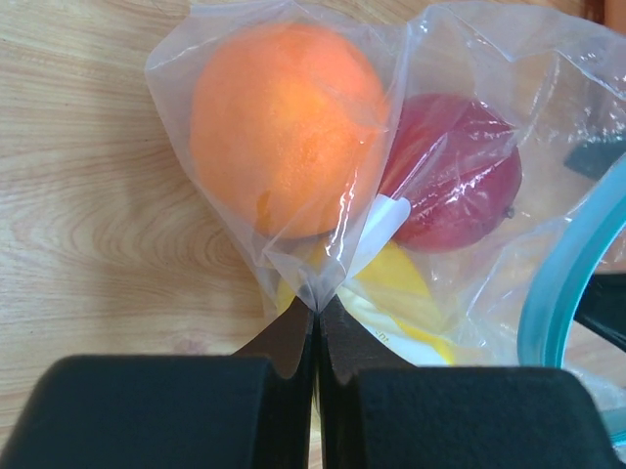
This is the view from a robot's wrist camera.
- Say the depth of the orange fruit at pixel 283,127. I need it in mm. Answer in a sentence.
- I'd say 120 millimetres.
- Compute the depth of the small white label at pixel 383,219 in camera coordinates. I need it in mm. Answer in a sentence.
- I'd estimate 137 millimetres.
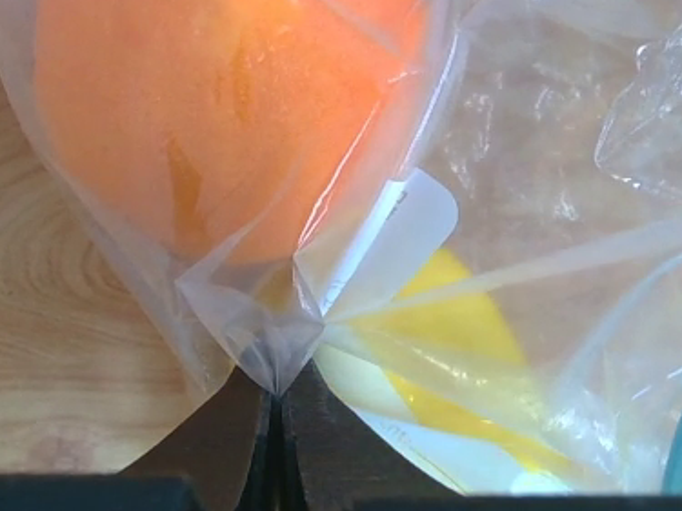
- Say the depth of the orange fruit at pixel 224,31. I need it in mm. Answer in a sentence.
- I'd say 130 millimetres.
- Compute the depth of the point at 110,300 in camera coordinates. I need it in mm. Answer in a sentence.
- I'd estimate 167 millimetres.
